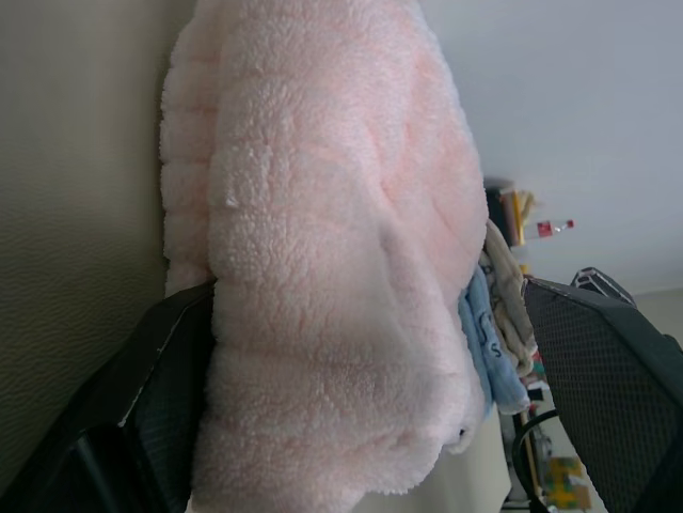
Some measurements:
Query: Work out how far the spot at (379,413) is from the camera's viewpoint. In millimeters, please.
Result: Its depth is about 69 mm.
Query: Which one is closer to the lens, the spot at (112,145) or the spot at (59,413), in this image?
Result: the spot at (59,413)
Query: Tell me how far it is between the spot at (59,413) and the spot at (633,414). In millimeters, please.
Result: Around 96 mm.
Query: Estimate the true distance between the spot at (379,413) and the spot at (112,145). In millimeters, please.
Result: Estimated: 83 mm.
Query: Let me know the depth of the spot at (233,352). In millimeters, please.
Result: I'd say 74 mm.
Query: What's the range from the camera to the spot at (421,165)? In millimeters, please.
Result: 120 mm from the camera.
